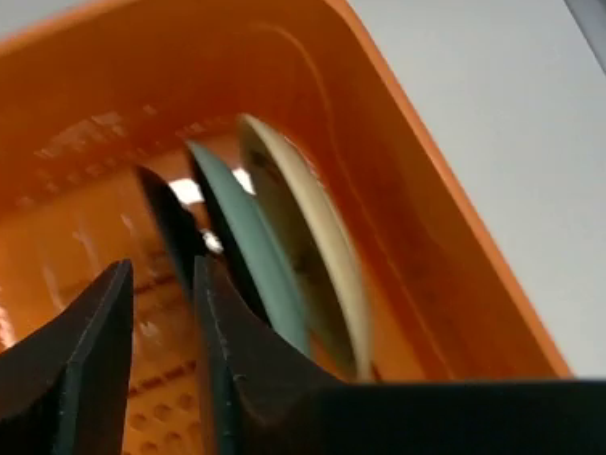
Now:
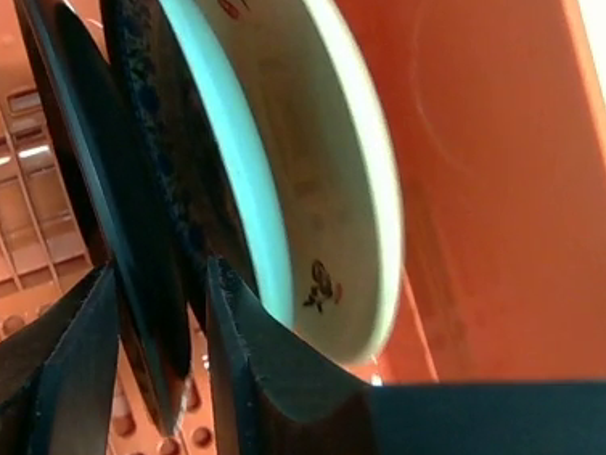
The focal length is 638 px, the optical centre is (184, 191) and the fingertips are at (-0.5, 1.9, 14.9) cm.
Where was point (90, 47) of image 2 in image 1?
[179, 207]
